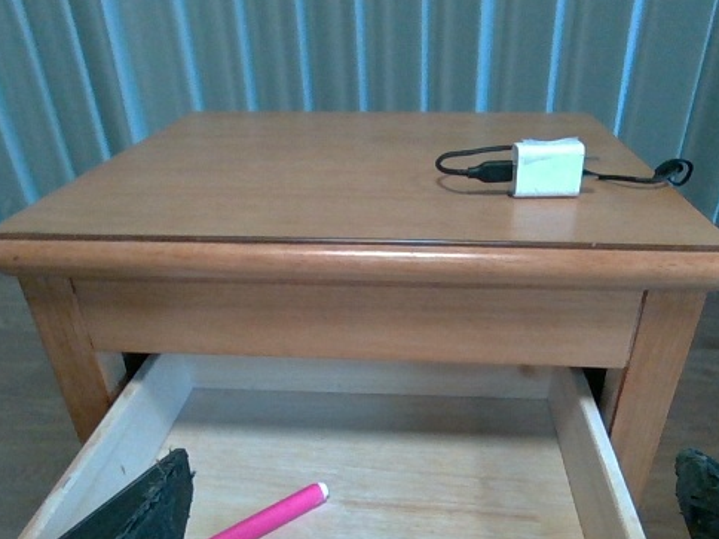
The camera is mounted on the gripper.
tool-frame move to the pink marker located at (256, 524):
Left 3.6 inches; down 10.0 inches; forward 8.4 inches.
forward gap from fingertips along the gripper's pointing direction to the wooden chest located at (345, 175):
15.6 inches.
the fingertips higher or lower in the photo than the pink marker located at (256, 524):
Higher.
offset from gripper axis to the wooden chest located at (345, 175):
Left 1.3 inches; down 2.3 inches.
